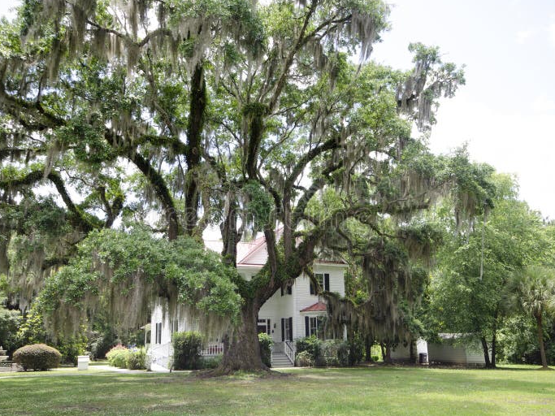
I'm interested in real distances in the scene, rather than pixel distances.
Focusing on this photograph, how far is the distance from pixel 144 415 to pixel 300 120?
12.5 meters

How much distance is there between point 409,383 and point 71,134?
12.3 m

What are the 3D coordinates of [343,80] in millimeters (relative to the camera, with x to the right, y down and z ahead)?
(2197, -4284, 14945)

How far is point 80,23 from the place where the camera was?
11137 mm

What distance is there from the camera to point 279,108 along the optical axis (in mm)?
17195

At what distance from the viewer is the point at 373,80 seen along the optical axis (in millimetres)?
15456

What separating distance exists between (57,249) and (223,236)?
231 inches

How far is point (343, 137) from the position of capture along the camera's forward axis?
15.2 m

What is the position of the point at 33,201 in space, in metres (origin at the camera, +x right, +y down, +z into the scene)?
(-7.65, -0.19, 13.66)

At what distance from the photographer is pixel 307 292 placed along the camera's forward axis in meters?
26.3

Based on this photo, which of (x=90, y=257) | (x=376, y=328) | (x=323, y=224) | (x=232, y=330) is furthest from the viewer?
(x=376, y=328)

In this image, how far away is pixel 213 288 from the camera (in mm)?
11667

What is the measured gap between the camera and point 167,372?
2066 cm

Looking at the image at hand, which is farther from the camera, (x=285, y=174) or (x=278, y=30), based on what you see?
(x=285, y=174)

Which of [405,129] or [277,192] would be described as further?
[277,192]

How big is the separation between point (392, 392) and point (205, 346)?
37.2ft

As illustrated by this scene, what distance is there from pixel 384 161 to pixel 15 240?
12.6 metres

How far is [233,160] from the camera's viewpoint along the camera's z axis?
18814 millimetres

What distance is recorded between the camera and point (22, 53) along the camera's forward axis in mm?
12237

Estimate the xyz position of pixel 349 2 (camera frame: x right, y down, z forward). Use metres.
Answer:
(2.11, -6.07, 13.21)

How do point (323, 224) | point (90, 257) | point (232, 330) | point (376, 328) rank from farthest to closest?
point (376, 328), point (323, 224), point (232, 330), point (90, 257)

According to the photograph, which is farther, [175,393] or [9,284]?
[9,284]

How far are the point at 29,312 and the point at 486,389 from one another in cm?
2593
